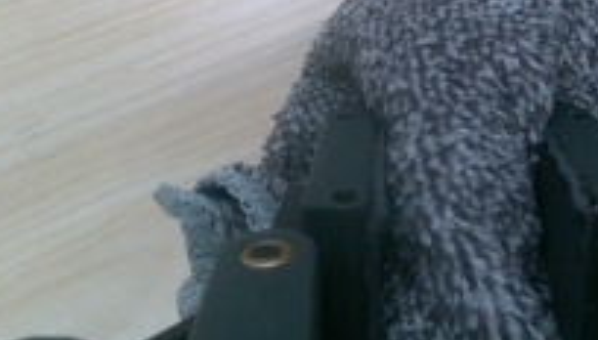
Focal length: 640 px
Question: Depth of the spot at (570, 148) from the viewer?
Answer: It's about 7.7cm away.

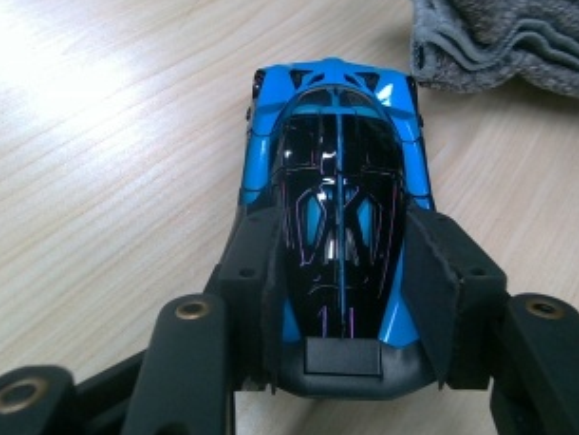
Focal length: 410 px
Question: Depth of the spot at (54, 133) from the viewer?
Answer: It's about 18.6cm away.

